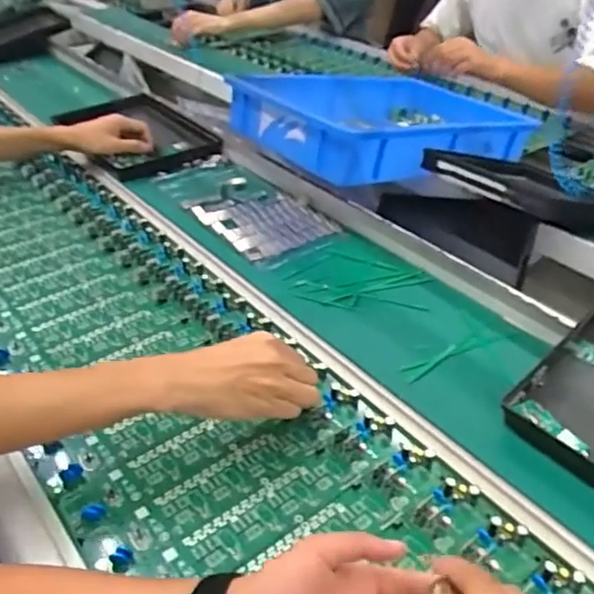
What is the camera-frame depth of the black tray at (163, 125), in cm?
109.7
